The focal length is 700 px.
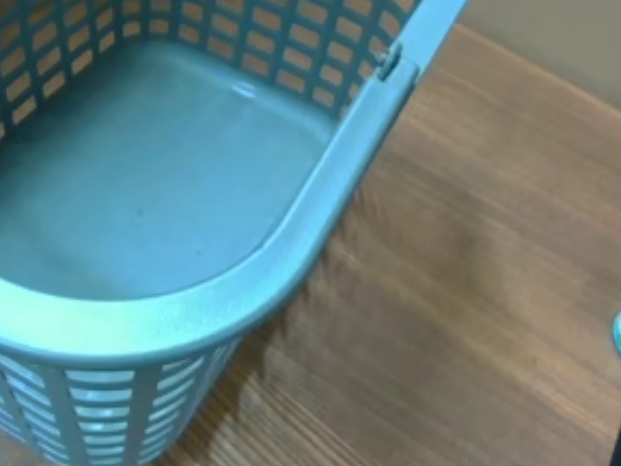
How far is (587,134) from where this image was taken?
726 millimetres

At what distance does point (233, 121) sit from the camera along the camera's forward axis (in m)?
0.590

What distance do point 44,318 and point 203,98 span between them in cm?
45.0

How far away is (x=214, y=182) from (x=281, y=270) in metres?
0.358

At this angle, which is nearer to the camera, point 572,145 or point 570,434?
point 570,434

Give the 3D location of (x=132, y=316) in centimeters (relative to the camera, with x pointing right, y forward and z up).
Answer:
(-4.6, 17.8, -2.1)

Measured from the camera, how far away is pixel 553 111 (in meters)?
0.740

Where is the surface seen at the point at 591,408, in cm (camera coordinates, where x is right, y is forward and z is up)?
(20.4, 52.9, -12.8)

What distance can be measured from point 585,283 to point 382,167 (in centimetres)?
19.6

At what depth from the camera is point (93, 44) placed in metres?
0.568

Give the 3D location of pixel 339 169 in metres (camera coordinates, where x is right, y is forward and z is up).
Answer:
(0.009, 0.228, 0.021)

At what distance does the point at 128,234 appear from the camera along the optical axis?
1.639ft

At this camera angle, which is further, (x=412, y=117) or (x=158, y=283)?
(x=412, y=117)

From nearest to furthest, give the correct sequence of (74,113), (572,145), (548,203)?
(74,113) → (548,203) → (572,145)

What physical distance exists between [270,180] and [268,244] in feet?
1.191

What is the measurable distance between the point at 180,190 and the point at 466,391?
0.848ft

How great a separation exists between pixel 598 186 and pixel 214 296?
22.80 inches

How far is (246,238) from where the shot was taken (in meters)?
0.525

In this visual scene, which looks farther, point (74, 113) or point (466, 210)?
point (466, 210)

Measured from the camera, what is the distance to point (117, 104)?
569 mm

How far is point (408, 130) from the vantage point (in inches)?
26.55

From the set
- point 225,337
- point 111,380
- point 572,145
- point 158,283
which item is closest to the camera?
point 225,337

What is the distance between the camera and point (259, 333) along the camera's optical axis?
506 millimetres
